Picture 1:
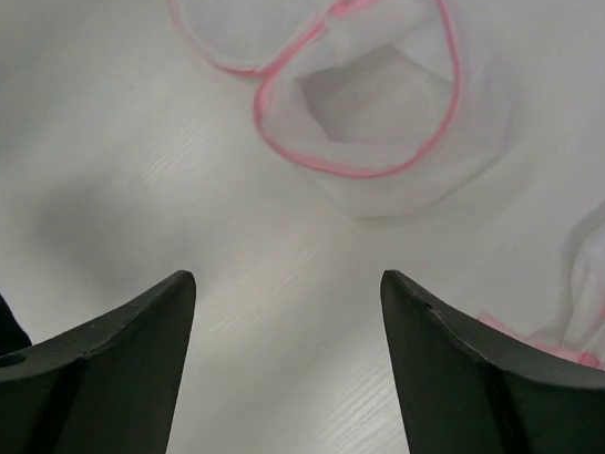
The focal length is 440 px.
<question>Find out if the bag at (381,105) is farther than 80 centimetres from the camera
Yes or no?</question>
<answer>no</answer>
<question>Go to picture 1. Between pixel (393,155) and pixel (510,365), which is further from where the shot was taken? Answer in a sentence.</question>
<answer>Pixel (393,155) is the more distant one.</answer>
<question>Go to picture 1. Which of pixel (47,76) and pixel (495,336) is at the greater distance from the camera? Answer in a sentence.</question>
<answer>It would be pixel (47,76).</answer>
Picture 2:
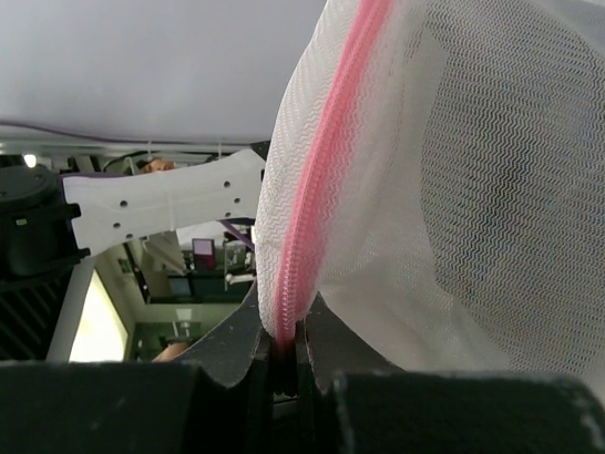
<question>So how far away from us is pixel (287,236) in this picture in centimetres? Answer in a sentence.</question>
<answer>That's 9.1 centimetres.</answer>
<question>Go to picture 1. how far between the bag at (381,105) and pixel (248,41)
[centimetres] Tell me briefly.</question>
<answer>12.9 centimetres</answer>
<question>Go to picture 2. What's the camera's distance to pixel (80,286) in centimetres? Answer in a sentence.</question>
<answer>The camera is 429.3 centimetres from pixel (80,286).</answer>
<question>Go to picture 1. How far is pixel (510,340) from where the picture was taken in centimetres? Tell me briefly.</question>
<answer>About 8.8 centimetres.</answer>
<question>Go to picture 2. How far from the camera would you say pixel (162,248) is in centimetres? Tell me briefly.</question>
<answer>95.1 centimetres.</answer>
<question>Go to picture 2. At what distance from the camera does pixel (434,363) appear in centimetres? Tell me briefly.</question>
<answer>Roughly 13.9 centimetres from the viewpoint.</answer>
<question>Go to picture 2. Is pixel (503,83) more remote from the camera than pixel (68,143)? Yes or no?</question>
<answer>no</answer>
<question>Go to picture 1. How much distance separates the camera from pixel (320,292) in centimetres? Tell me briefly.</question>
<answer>Close to 35.9 centimetres.</answer>
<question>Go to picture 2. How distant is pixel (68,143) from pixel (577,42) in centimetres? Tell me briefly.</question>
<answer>Somewhere around 86.0 centimetres.</answer>
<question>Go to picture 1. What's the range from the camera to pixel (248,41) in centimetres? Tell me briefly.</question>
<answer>37.4 centimetres.</answer>
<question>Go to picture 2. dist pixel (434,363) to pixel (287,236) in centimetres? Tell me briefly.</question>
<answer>roughly 7.8 centimetres</answer>
